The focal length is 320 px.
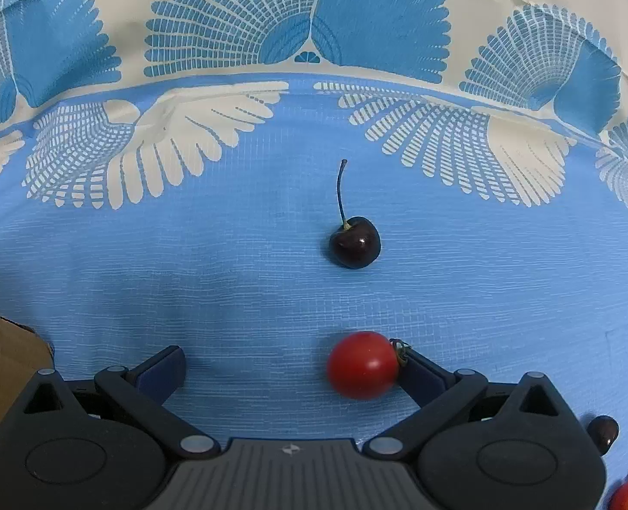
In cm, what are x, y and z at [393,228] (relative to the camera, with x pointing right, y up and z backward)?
(4.7, 1.6, -18.4)

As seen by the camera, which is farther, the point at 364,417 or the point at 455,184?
the point at 455,184

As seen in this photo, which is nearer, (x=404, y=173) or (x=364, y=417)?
(x=364, y=417)

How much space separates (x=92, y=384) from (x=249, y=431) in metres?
0.07

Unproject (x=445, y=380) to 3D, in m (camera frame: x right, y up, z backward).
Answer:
(0.044, -0.041, -0.095)

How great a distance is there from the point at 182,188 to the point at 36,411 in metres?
0.15

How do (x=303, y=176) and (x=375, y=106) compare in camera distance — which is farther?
(x=375, y=106)

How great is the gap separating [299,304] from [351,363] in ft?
0.14

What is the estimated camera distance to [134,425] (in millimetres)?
62

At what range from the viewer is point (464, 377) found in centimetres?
9.0

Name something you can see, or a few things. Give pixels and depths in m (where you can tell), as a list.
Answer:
- dark cherry [604, 432]
- red cherry tomato [363, 365]: 0.126 m
- stem [341, 200]: 0.189 m

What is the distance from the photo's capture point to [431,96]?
25.7 centimetres

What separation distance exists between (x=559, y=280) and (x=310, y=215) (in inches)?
7.15

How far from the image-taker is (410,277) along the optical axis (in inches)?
6.70

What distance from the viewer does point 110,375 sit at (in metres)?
0.08

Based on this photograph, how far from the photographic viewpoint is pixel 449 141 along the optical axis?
0.753 feet

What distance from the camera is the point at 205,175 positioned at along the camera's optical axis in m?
0.19

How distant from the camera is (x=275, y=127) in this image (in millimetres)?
212
